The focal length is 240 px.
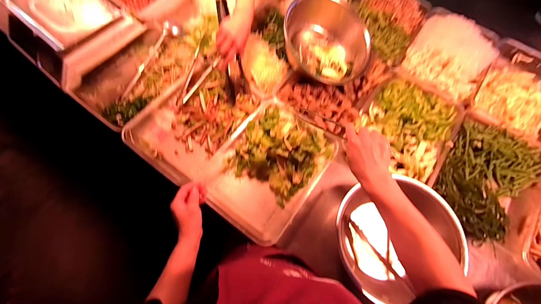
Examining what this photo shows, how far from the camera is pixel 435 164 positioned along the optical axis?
0.651 m

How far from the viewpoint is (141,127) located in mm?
701

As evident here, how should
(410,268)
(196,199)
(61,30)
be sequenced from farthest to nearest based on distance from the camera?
(61,30) → (196,199) → (410,268)

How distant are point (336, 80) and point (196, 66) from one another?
45.3cm

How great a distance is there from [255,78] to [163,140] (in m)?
0.339

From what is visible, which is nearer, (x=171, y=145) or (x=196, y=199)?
(x=196, y=199)

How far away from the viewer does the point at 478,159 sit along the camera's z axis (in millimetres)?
677

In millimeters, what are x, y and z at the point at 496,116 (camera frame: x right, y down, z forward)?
(693, -108, 721)

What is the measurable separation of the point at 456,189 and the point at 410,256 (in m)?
0.360

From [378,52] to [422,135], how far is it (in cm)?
31.3

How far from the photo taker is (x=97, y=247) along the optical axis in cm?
144.6

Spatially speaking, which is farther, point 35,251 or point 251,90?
point 35,251

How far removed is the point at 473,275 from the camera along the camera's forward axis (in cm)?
58.7

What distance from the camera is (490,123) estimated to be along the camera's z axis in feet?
2.310

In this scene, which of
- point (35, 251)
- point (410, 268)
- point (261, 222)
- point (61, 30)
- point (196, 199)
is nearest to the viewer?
point (410, 268)

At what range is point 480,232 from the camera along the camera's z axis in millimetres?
575

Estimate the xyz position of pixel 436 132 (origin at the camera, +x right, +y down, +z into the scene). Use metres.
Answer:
(0.488, -0.058, 0.690)

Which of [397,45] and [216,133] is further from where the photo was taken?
[397,45]

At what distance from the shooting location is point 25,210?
1.298 m

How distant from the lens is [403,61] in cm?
79.6

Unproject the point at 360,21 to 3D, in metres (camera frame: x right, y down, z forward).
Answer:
(0.275, -0.400, 0.722)

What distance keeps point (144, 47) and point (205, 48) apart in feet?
0.760

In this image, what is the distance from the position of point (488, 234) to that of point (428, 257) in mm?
360
